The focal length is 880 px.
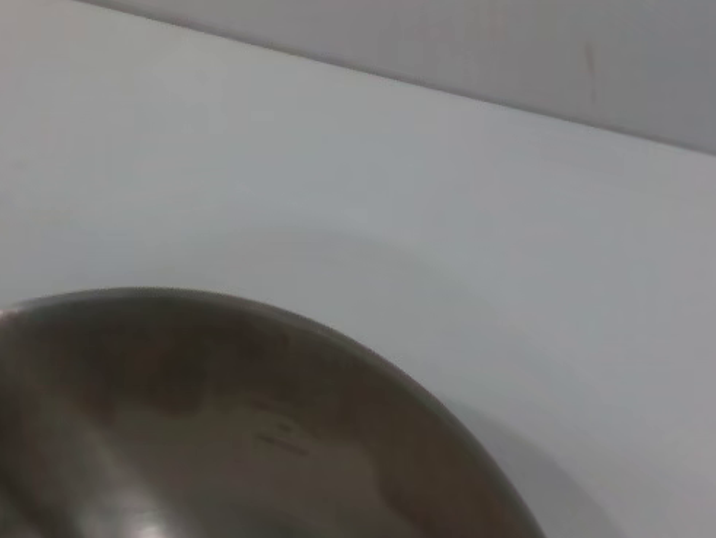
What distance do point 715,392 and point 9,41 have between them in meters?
0.384

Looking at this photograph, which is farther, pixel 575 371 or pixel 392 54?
pixel 392 54

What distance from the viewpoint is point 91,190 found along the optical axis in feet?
1.269

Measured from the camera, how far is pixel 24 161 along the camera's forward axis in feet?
1.331

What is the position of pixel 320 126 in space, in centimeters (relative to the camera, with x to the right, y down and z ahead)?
(-1.7, -6.3, 39.4)

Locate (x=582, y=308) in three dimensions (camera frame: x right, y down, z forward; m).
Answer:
(0.079, 0.014, 0.314)

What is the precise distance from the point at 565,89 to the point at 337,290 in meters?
0.127

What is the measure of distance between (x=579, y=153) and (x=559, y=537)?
0.535ft

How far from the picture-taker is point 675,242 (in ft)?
1.074

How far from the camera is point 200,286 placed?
1.126 ft

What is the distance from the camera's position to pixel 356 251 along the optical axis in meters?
0.344

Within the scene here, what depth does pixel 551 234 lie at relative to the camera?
33.7 centimetres

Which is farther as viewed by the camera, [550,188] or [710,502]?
[550,188]

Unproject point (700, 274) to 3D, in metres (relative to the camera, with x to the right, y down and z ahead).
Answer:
(0.120, 0.002, 0.317)

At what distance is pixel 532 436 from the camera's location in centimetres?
28.4

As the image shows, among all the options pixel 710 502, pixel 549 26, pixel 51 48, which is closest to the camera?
pixel 710 502

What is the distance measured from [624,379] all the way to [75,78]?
301mm

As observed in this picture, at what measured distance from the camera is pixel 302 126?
39.5 cm

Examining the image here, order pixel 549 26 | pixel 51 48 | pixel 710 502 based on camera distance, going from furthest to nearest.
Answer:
pixel 51 48, pixel 549 26, pixel 710 502

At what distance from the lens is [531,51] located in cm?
36.2

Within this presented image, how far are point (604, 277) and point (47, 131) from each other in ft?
0.862

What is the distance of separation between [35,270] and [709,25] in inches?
10.68

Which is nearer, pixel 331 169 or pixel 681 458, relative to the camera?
pixel 681 458
